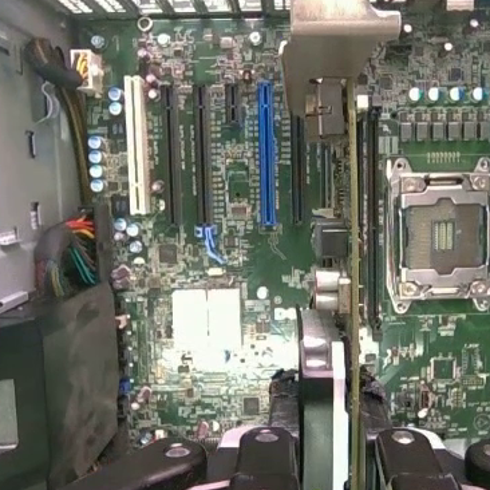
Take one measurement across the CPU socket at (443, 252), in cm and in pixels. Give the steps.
True size ≈ 8.4 cm
Edge pixels: (443, 173), (443, 299)
Size in pixels = 299 - 173 = 126 px
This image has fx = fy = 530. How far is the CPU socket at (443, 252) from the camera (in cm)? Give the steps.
Distance from the camera = focal length * true size / size in pixels = 530 * 8.4 / 126 = 35.3 cm
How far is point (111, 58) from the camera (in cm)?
33.5
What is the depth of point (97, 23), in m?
0.333
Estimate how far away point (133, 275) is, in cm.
34.8
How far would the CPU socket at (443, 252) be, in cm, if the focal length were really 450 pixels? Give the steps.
Distance from the camera = focal length * true size / size in pixels = 450 * 8.4 / 126 = 30.0 cm
